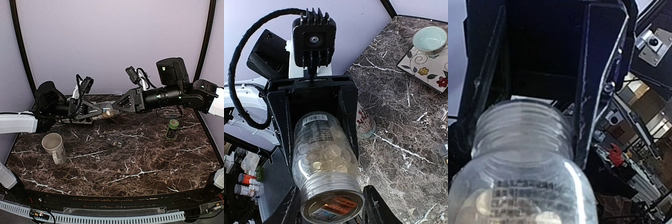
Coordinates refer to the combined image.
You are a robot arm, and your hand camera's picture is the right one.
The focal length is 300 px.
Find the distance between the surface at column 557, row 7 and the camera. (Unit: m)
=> 0.155
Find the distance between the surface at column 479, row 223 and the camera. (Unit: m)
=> 0.073
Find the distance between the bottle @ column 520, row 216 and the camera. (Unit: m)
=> 0.074
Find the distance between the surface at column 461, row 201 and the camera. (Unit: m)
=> 0.082
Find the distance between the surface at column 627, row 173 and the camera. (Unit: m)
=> 4.194
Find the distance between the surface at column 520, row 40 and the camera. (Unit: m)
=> 0.168
